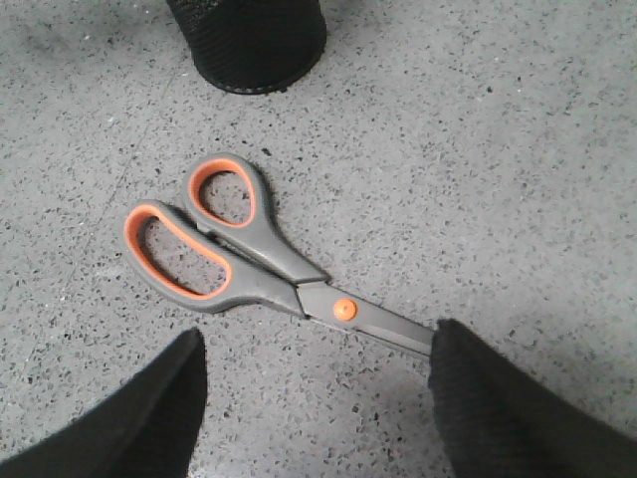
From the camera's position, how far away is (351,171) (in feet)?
0.840

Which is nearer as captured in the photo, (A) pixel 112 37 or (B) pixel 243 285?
(B) pixel 243 285

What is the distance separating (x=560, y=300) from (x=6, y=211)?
288 millimetres

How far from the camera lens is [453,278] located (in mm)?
225

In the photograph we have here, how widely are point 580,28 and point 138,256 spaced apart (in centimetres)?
26.9

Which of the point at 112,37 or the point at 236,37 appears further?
the point at 112,37

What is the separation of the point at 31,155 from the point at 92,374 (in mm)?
140

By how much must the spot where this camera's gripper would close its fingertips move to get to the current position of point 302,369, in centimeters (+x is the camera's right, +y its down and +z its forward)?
(-1.0, 3.1, 10.0)

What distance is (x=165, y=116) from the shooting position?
288 mm

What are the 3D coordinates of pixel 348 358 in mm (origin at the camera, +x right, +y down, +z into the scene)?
(12, 58, 216)

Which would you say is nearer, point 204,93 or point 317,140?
point 317,140

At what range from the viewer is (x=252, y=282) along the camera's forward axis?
0.226 metres

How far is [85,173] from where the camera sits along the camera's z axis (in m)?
0.277

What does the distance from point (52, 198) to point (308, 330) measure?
16.4cm

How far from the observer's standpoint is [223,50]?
0.861ft

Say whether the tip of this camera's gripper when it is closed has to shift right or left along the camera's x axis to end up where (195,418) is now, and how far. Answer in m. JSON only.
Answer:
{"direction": "left", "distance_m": 0.027}

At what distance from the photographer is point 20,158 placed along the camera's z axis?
0.942 ft

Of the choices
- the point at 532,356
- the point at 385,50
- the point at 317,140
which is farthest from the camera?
the point at 385,50

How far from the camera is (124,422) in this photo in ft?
0.248

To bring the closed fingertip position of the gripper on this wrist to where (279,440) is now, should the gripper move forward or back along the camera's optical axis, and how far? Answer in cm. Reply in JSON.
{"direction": "forward", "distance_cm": 8.9}

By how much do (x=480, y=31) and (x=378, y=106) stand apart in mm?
77

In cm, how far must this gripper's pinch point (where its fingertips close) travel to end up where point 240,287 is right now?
11.5

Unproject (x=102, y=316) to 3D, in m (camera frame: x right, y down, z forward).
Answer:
(-0.107, 0.043, 0.239)

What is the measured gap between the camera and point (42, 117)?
0.299 m

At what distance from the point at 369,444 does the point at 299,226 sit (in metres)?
0.105

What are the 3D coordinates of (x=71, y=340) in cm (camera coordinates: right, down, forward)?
(-12.1, 5.3, 23.6)

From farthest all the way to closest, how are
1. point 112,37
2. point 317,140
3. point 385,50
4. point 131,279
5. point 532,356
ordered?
point 112,37 → point 385,50 → point 317,140 → point 131,279 → point 532,356
